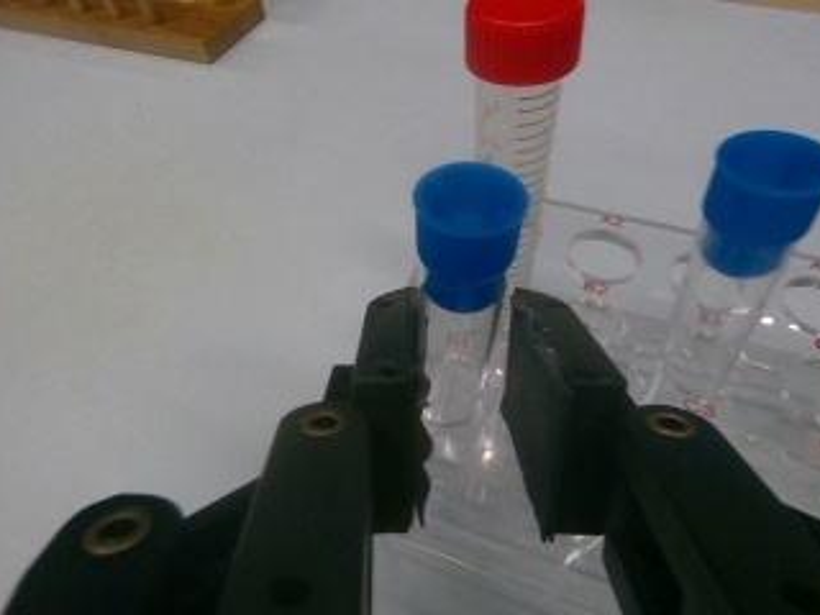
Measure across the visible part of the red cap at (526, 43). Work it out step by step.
Real size ≈ 1.9 cm
Opposite edges: (467, 43), (580, 43)
Apparent size = 580 - 467 = 113 px
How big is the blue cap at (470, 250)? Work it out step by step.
Real size ≈ 2.1 cm
Opposite edges: (470, 162), (470, 311)
Apparent size = 311 - 162 = 149 px
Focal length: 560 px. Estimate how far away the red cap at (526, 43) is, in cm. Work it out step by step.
Depth = focal length × real size / apparent size = 560 × 1.9 / 113 = 9.4 cm
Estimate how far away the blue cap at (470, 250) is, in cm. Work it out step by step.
Depth = focal length × real size / apparent size = 560 × 2.1 / 149 = 7.9 cm
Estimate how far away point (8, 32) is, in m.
0.386
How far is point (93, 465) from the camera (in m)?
0.182
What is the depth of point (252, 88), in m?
0.326
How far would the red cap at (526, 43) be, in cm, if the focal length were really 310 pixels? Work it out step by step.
Depth = focal length × real size / apparent size = 310 × 1.9 / 113 = 5.2 cm
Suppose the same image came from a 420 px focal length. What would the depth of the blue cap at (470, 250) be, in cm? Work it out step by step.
Depth = focal length × real size / apparent size = 420 × 2.1 / 149 = 5.9 cm
